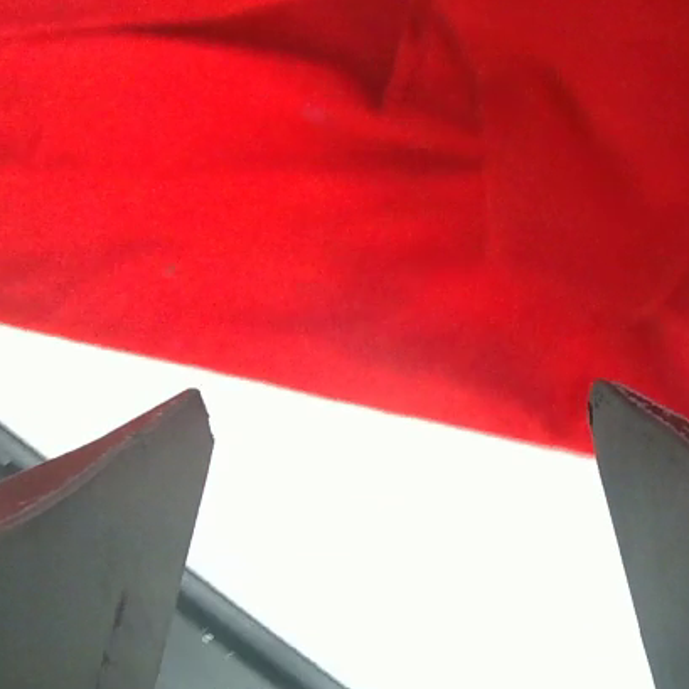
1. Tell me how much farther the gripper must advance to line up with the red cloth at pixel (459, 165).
about 0.077 m
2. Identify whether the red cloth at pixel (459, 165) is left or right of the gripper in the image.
right
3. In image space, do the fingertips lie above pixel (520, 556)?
yes
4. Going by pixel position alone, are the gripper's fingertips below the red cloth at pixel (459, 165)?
yes
